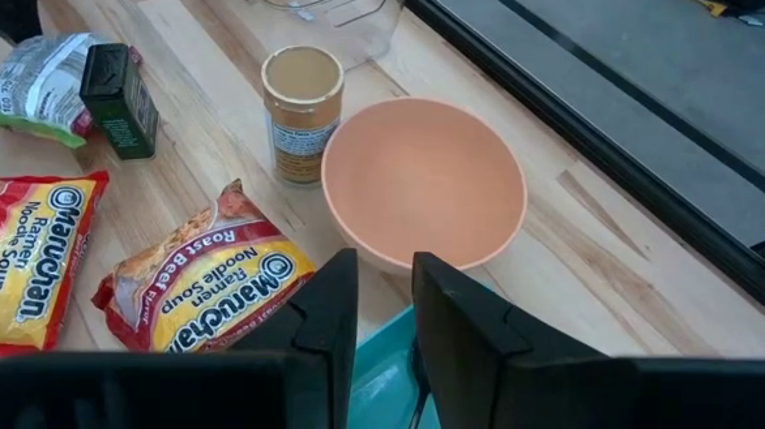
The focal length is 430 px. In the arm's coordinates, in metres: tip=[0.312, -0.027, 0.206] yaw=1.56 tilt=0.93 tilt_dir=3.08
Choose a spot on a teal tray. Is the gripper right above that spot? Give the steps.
Teal tray: pixel (383, 394)
Going straight down, the gripper lands at: (342, 393)
Offset right in the picture ≈ 0.028 m
Offset up in the picture ≈ -0.002 m
Picture right, in the arm's axes = (cos(yaw), sin(yaw)) = (cos(1.56), sin(1.56)) = (0.011, 1.000)
Picture up, in the arm's axes = (-sin(yaw), cos(yaw)) = (-1.000, 0.011)
Move = offset right * picture right + offset up * picture up = 0.028 * (0.011, 1.000) + (-0.002) * (-1.000, 0.011) = (0.002, 0.028) m
Target = tip + move = (0.312, -0.027) + (0.002, 0.028) = (0.314, 0.001) m
Distance to move = sqrt(0.002^2 + 0.028^2) = 0.028 m
Lined up (within 0.02 m)? 0.028 >= 0.02, so no
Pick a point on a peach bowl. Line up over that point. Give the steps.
Peach bowl: pixel (423, 179)
Going straight down, the gripper lands at: (342, 393)
Offset right in the picture ≈ 0.069 m
Offset up in the picture ≈ 0.169 m
Picture right, in the arm's axes = (cos(yaw), sin(yaw)) = (cos(1.56), sin(1.56)) = (0.011, 1.000)
Picture up, in the arm's axes = (-sin(yaw), cos(yaw)) = (-1.000, 0.011)
Move = offset right * picture right + offset up * picture up = 0.069 * (0.011, 1.000) + 0.169 * (-1.000, 0.011) = (-0.168, 0.071) m
Target = tip + move = (0.312, -0.027) + (-0.168, 0.071) = (0.144, 0.044) m
Distance to move = sqrt((-0.168)^2 + 0.071^2) = 0.182 m
Lined up to begin with (within 0.02 m)? 0.182 >= 0.02, so no
